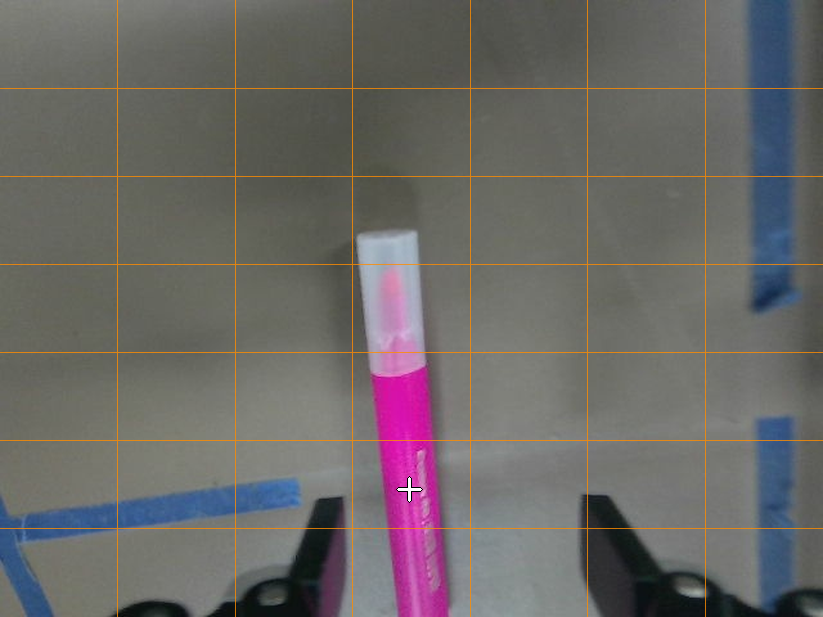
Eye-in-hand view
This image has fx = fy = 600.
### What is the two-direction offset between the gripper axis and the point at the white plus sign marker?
1.4 cm left, then 0.6 cm up

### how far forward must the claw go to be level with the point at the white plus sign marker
0.9 cm

